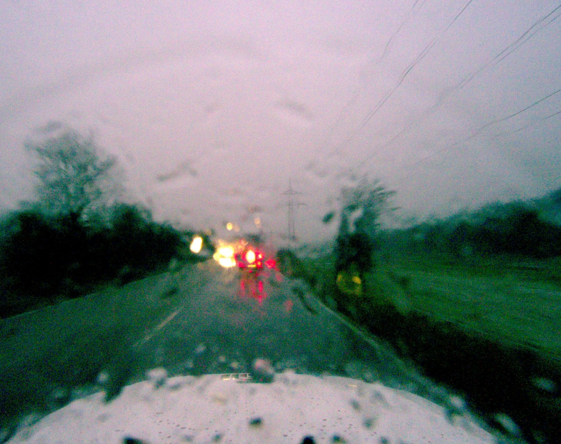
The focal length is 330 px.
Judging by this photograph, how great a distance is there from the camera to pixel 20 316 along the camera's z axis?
3.97 m

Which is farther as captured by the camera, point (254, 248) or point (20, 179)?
point (254, 248)

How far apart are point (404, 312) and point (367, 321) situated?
4.14ft

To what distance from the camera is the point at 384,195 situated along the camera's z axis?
19.6 m

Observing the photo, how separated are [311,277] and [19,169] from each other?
13.5 meters

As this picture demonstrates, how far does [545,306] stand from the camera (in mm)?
26144

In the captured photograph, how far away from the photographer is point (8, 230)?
3979 mm

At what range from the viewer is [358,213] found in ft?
67.8

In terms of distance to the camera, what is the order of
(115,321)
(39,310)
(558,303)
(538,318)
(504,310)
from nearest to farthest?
(39,310), (115,321), (538,318), (504,310), (558,303)

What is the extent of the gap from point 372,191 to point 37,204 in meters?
18.2

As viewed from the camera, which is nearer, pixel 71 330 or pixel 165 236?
pixel 71 330

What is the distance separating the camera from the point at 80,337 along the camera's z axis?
17.9 ft

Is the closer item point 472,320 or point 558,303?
point 472,320

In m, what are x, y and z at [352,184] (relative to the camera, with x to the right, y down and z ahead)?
(4.18, -2.16, 21.20)

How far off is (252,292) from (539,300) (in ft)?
78.3

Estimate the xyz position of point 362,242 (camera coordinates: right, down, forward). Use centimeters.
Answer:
(454, 122, 1984)

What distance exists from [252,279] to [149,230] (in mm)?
21770

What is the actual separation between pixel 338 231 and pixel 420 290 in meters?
17.4

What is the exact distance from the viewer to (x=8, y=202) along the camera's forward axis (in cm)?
402

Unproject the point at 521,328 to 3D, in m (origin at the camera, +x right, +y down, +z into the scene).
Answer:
(13.16, 5.92, 19.82)

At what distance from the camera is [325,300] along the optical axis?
32.7 feet

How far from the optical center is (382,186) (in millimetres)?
19979

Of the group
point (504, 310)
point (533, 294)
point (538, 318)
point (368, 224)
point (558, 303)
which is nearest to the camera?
point (368, 224)
